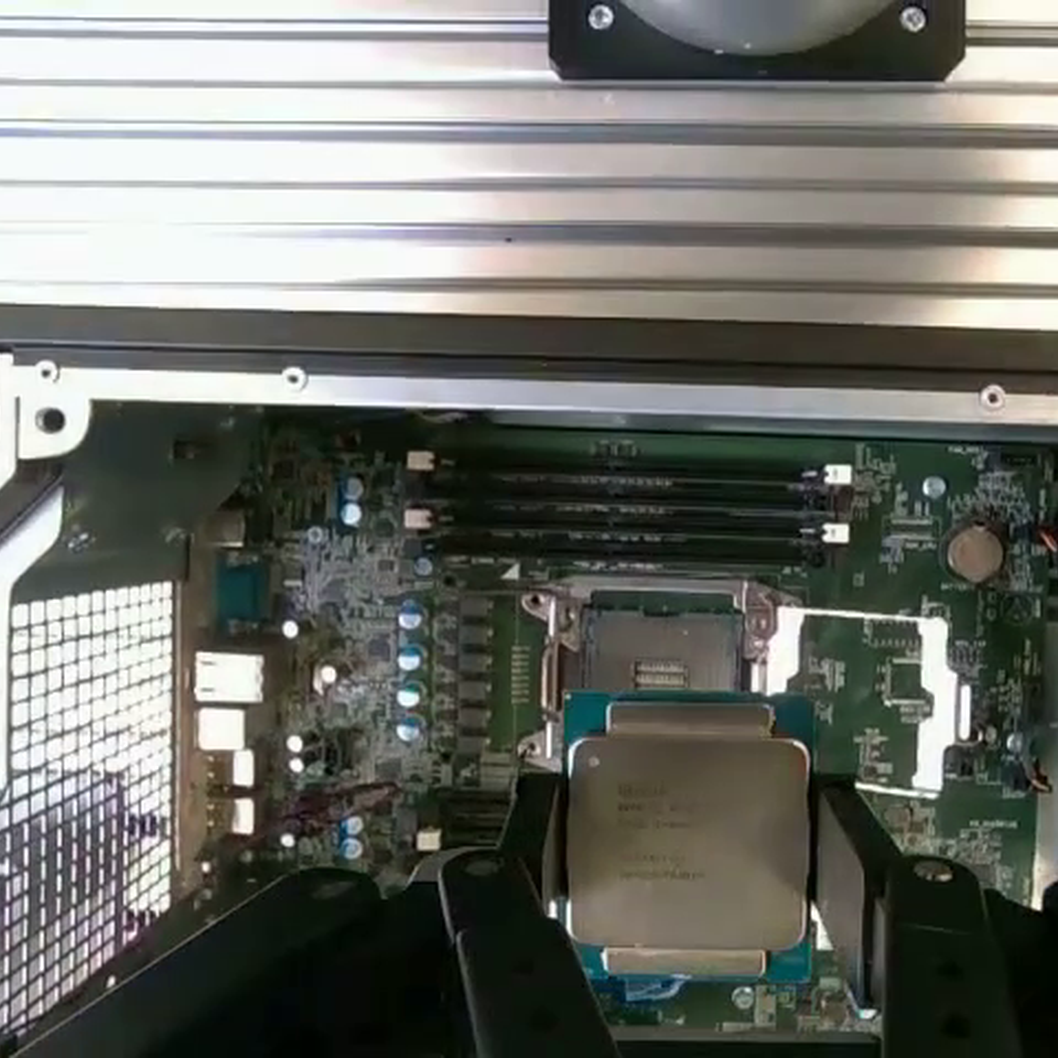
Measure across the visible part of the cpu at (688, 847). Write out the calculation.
Actual size ≈ 5.1 cm
Edges: (687, 982), (690, 696)
Apparent size = sqrt((690 - 687)^2 + (982 - 696)^2) = 286 px
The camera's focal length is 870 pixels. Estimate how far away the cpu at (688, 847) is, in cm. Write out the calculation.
Distance = focal length * actual size / apparent size = 870 * 5.1 / 286 = 15.5 cm
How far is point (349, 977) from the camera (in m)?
0.098
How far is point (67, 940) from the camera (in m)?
0.235
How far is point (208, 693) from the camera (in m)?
0.297
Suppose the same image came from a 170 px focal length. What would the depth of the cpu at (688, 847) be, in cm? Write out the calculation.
Distance = focal length * actual size / apparent size = 170 * 5.1 / 286 = 3.0 cm
